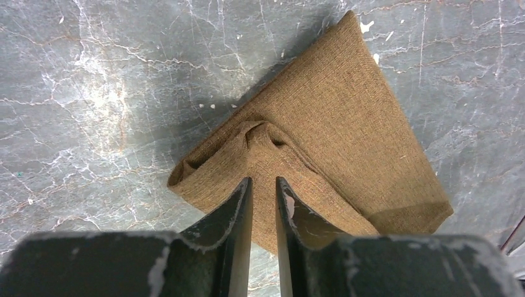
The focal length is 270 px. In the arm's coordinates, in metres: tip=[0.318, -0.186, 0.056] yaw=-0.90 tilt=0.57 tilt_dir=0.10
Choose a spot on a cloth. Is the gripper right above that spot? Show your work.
Cloth: at (319, 133)
Spot straight below the gripper: (248, 161)
Gap right in the picture: about 0.055 m
Gap up in the picture: about 0.010 m
Picture right, in the arm's axes = (cos(yaw), sin(yaw)) = (cos(-0.90), sin(-0.90)) = (0.622, -0.783)
Picture up, in the arm's axes = (-sin(yaw), cos(yaw)) = (0.783, 0.622)
Move = gap right * picture right + gap up * picture up = 0.055 * (0.622, -0.783) + 0.010 * (0.783, 0.622) = (0.042, -0.037) m
Target = tip + move = (0.318, -0.186) + (0.042, -0.037) = (0.360, -0.223) m
Distance to move = sqrt(0.042^2 + (-0.037)^2) = 0.056 m
Lined up (within 0.02 m)? 0.056 >= 0.02, so no
